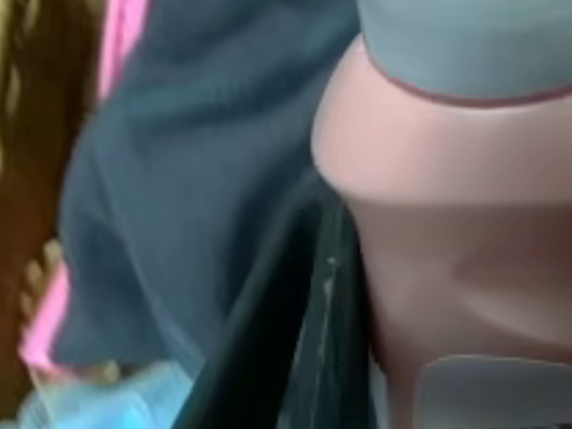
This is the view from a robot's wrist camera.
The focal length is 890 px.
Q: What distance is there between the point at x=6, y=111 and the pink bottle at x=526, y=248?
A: 10.2in
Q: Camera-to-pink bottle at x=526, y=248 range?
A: 3.6in
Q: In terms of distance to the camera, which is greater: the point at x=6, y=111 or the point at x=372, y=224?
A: the point at x=6, y=111
